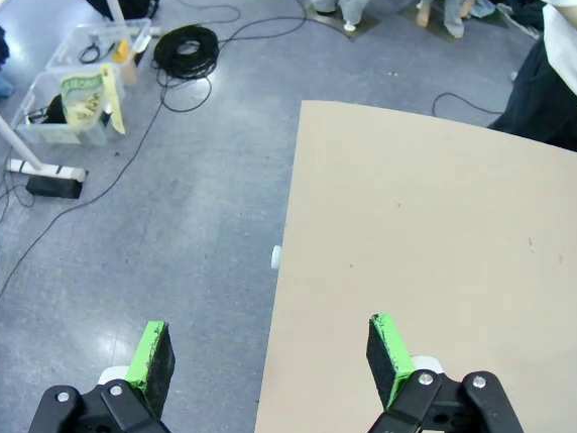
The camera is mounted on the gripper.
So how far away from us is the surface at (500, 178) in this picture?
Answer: Roughly 44.2 centimeters from the viewpoint.
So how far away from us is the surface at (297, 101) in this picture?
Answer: Roughly 164.9 centimeters from the viewpoint.
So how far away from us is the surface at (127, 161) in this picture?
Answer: Roughly 154.6 centimeters from the viewpoint.
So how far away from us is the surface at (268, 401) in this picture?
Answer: Roughly 33.3 centimeters from the viewpoint.
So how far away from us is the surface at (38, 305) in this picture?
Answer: Roughly 129.4 centimeters from the viewpoint.
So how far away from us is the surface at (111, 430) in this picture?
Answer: Roughly 8.7 centimeters from the viewpoint.
